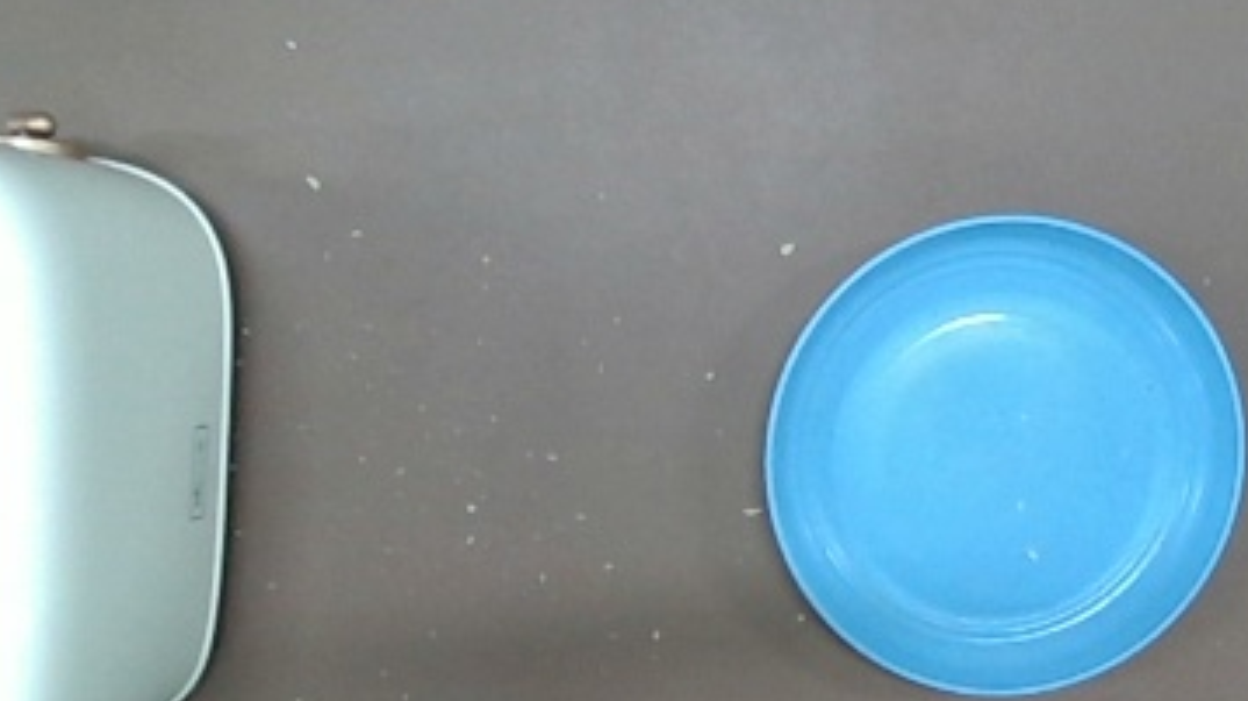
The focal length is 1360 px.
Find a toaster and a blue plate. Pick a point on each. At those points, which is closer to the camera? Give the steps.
Toaster: pixel (1, 305), depth ≈ 40.3 cm
Blue plate: pixel (1009, 423), depth ≈ 57.0 cm
Comparison: 40.3 < 57.0
Closer to the camera: toaster
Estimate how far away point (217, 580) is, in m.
0.56
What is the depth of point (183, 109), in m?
0.55
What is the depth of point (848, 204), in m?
0.56
